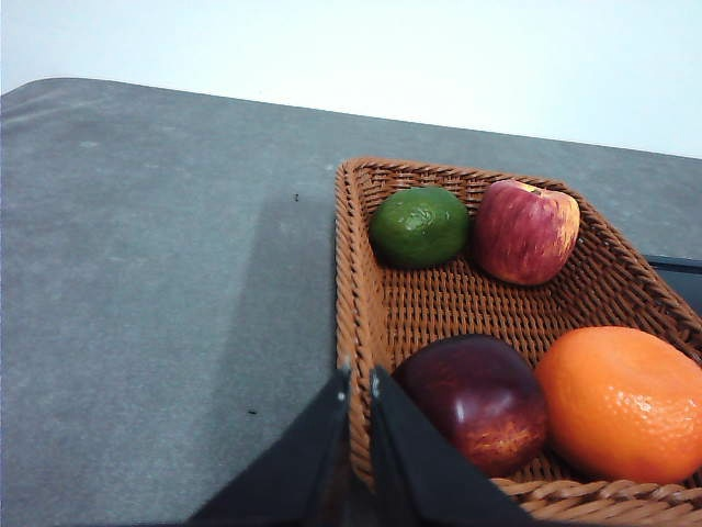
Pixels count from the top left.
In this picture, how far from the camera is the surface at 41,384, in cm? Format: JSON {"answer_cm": 25.1}
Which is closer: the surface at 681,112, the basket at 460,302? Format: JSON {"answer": "basket at 460,302"}
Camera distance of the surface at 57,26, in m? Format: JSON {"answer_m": 0.637}
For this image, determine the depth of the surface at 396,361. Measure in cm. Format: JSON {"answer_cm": 28.5}
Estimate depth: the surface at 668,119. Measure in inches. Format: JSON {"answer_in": 29.3}
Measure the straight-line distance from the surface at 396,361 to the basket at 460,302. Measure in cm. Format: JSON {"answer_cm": 8.1}
